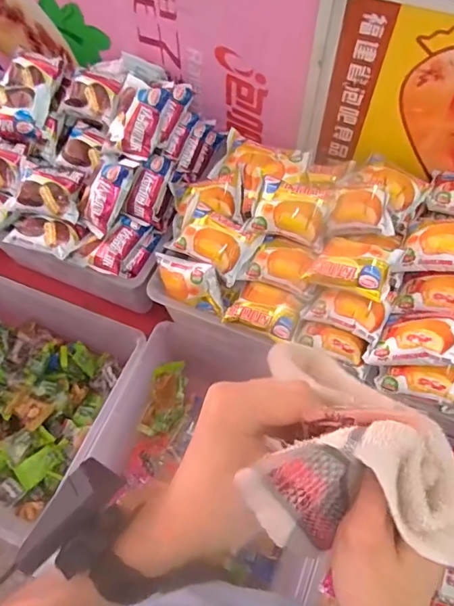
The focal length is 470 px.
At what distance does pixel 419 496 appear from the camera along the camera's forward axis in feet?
0.743

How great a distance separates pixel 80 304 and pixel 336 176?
16.60 inches

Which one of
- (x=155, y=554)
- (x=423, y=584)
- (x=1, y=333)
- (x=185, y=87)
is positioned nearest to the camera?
(x=423, y=584)

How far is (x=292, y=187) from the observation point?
537 millimetres

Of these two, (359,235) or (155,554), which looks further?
(359,235)

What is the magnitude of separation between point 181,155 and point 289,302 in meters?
0.261

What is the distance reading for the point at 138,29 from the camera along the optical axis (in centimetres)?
60.9

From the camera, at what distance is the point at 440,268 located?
0.516 meters

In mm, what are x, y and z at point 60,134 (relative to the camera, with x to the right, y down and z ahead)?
(-228, -231, 646)

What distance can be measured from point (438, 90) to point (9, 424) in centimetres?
72.2

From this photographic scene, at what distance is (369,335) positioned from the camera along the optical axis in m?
0.516

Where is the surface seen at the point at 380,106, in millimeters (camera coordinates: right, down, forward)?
(186, -238, 570)

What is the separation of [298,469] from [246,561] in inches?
17.21

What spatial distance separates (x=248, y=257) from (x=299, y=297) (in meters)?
0.078

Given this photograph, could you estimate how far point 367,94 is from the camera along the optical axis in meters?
0.567

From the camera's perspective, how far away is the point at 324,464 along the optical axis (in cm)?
24.3

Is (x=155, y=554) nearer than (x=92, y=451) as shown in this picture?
Yes

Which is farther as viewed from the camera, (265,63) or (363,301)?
(265,63)

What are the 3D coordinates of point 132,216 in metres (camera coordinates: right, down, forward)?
(-0.120, -0.109, 0.594)

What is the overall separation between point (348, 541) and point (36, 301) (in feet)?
2.120

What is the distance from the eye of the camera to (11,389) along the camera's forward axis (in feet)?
2.296

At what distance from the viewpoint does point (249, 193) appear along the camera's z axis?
0.594m

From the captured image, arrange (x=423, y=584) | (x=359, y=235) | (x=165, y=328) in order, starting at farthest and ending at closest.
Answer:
(x=165, y=328), (x=359, y=235), (x=423, y=584)
